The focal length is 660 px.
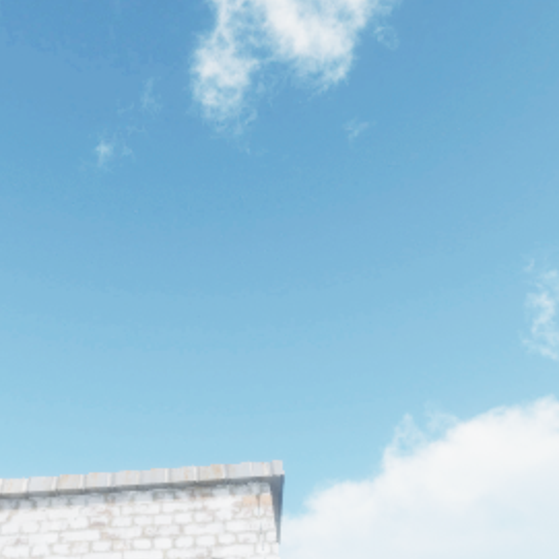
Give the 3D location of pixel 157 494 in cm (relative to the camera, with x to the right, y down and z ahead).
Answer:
(-265, 458, 1340)

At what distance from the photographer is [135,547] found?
12586mm

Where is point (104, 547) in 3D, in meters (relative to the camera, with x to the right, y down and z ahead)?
(-3.59, 5.44, 12.54)

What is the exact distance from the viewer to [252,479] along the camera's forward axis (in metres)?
13.6

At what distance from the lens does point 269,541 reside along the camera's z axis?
12886 millimetres

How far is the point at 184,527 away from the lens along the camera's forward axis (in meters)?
13.0

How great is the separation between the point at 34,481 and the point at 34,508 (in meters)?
0.55

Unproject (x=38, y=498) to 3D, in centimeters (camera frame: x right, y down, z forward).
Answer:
(-521, 473, 1315)

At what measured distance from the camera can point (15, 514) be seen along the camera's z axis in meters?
12.9

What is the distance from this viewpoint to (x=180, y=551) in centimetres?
1260

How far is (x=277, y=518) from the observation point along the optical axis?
1513 cm

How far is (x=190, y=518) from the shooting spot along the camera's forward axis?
13085mm

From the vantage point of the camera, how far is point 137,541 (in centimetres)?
1267
